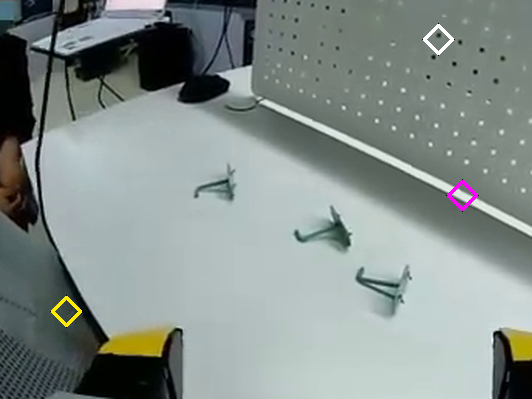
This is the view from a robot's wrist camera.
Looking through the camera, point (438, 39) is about 28.5 cm away.
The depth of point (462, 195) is 34.6 cm.
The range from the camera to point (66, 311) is 23.1 cm.
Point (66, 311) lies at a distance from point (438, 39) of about 44.9 cm.
